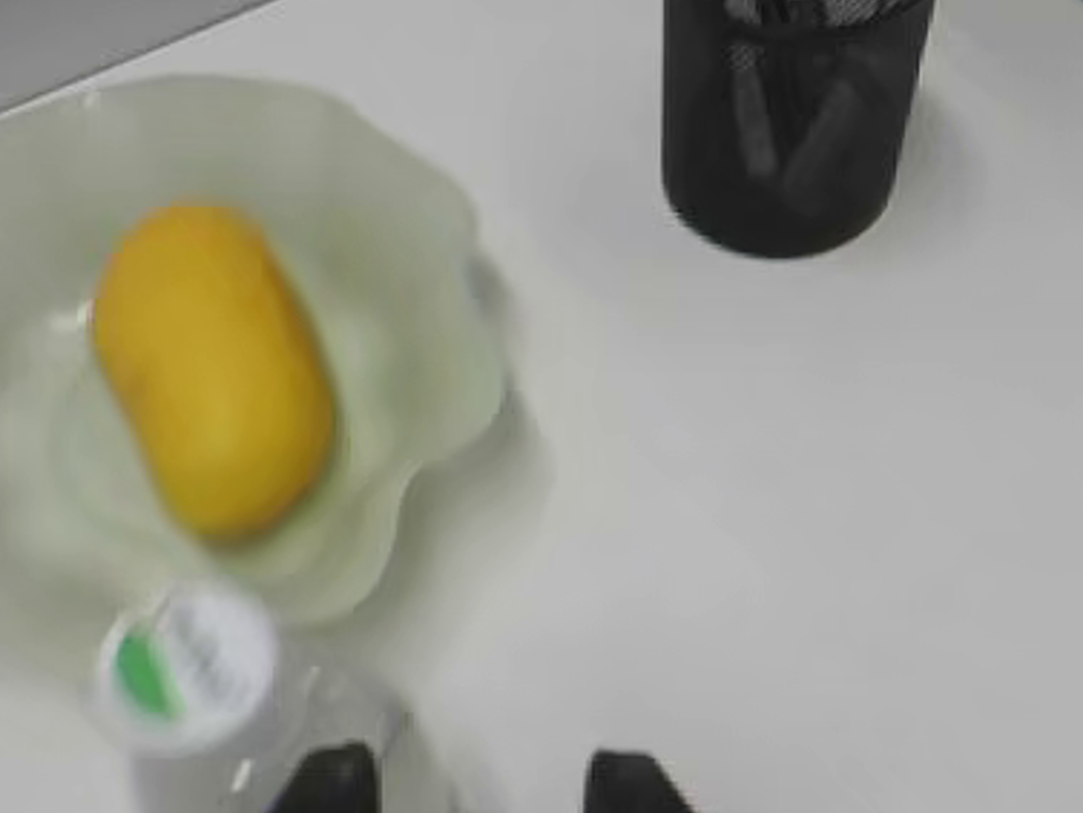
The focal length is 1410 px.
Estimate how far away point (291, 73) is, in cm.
52.2
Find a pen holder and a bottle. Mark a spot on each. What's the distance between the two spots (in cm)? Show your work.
Pen holder: pixel (785, 104), depth ≈ 39.9 cm
Bottle: pixel (211, 699), depth ≈ 22.5 cm
Gap across the image ≈ 19.3 cm
Depth gap = 39.9 - 22.5 = 17.4 cm
Straight-line distance = √(gap across the image² + depth gap²) = √(19.3² + 17.4²) = 26.0 cm
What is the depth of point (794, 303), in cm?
44.8
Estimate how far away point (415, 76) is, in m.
0.514
